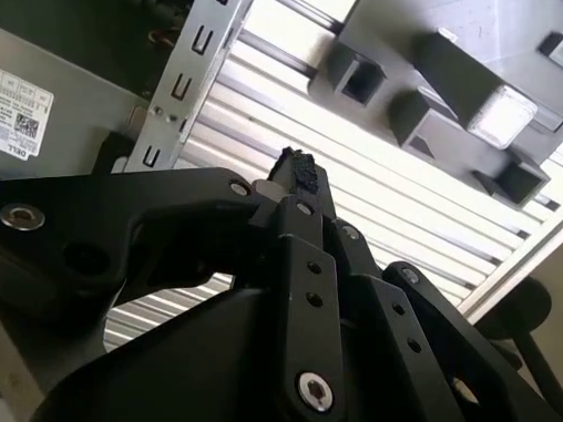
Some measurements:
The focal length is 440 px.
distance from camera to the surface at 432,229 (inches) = 17
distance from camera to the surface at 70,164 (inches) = 9
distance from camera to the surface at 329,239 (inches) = 5
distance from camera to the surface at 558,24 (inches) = 12
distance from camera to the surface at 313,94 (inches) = 14
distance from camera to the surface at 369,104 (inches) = 14
